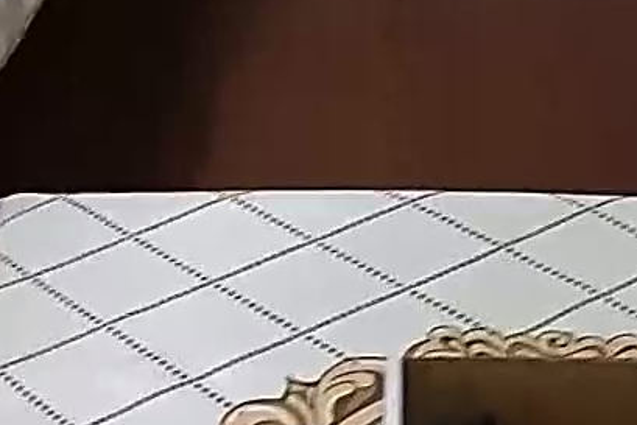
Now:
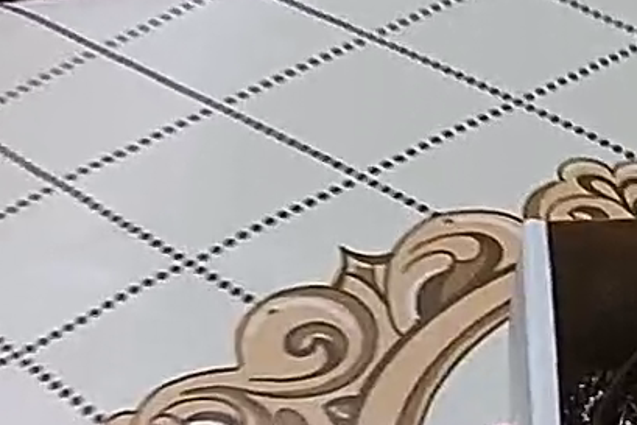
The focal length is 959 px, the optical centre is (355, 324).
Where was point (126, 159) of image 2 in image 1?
[149, 312]
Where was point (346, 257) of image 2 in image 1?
[290, 383]
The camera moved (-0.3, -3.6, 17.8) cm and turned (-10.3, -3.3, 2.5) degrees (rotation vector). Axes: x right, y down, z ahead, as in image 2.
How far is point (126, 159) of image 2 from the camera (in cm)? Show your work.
Match in image 1: (149, 312)
Lens distortion: too large to triangulate
Depth by eye ≈ 33.1 cm
